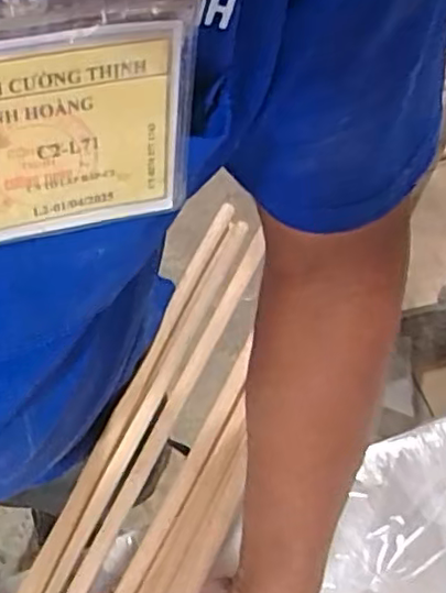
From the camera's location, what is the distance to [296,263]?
385 millimetres

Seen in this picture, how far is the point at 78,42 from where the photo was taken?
193 mm

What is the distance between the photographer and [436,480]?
585 mm

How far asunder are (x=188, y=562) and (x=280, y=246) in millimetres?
232

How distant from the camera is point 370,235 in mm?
363

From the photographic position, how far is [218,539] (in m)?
0.473

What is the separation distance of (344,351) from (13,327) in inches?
7.05

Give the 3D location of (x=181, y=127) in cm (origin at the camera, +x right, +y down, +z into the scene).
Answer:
(-1.4, -5.2, 22.2)

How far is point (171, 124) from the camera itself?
0.722 ft

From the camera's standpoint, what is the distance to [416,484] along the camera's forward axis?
22.93 inches

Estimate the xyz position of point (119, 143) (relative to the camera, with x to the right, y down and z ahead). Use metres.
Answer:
(-0.032, -0.046, 0.217)

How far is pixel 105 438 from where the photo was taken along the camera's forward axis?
50.1 cm

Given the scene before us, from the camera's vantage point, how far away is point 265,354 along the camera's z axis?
40.6 centimetres

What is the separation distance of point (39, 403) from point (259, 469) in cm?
15.0

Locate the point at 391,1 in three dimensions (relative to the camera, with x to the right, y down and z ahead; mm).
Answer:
(57, -100, 253)
